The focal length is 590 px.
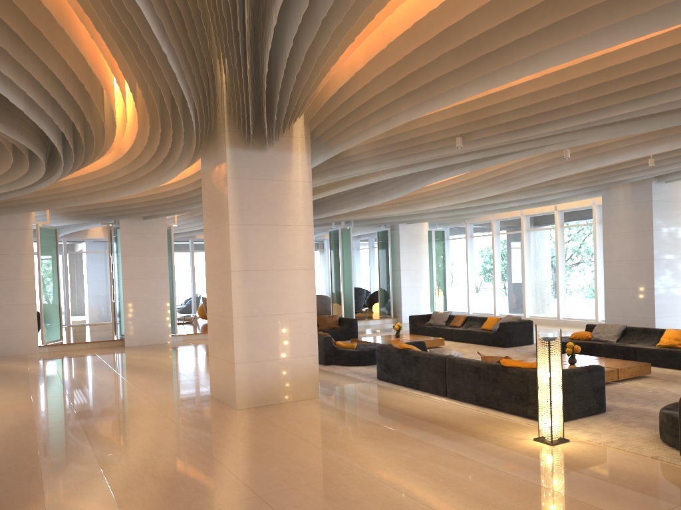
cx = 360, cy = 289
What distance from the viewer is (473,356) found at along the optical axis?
12.0 metres

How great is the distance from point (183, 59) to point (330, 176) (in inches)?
220

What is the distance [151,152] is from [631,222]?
9.95 metres

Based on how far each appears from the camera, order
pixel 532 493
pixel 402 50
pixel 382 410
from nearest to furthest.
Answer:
pixel 532 493, pixel 402 50, pixel 382 410

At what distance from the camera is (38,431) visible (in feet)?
23.5

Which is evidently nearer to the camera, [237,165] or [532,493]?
[532,493]

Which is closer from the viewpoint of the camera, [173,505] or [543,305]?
[173,505]

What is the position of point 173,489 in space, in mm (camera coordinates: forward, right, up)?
(4993, -1583, -1702)

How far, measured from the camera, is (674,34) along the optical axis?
5.56m

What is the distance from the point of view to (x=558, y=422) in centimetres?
595

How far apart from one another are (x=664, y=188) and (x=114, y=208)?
521 inches

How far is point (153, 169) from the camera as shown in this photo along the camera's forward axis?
996cm

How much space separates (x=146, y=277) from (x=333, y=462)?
41.0 feet

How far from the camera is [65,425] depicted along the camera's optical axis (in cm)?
742

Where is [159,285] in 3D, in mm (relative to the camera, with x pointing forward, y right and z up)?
(16677, -5702, 107)

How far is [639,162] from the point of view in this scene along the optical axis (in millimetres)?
11144

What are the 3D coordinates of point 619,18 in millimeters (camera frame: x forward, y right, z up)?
(4369, 1915, 2009)

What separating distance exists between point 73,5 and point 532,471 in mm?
5482

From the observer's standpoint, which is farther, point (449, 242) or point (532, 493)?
point (449, 242)

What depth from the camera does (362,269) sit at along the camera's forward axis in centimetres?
2836

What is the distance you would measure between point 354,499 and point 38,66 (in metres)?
4.82

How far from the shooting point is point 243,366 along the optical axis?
798cm

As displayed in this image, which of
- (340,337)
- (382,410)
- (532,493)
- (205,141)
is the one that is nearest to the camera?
(532,493)
